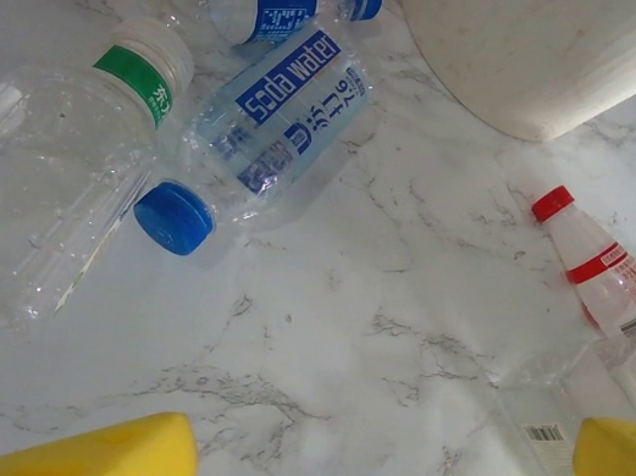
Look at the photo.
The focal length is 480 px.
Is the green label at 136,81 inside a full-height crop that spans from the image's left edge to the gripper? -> Yes.
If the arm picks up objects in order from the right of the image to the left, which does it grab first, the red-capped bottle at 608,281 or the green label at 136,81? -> The red-capped bottle.
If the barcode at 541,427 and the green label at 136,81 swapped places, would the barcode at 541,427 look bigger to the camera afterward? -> Yes.
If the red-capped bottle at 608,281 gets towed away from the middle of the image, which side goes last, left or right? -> Left.
